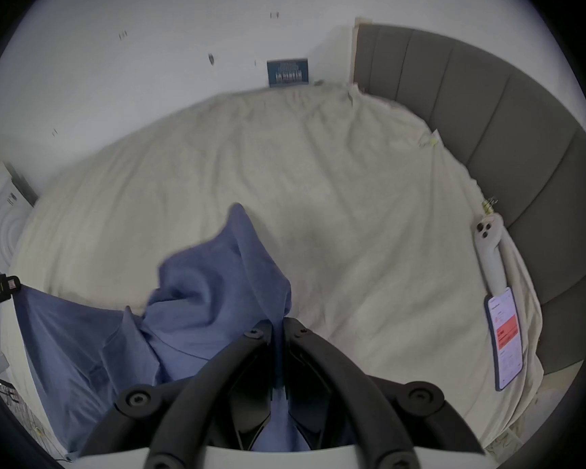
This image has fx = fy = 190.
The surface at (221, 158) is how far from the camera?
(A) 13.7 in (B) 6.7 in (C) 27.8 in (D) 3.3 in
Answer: (A)
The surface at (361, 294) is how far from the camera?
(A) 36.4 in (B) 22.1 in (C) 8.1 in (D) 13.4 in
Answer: (C)
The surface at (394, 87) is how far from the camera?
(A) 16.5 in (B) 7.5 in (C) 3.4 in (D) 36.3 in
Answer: (A)
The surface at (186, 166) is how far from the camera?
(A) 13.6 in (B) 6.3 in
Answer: (A)
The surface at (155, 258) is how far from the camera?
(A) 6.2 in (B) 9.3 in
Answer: (B)
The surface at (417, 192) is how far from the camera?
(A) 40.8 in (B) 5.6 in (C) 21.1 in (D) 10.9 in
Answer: (D)
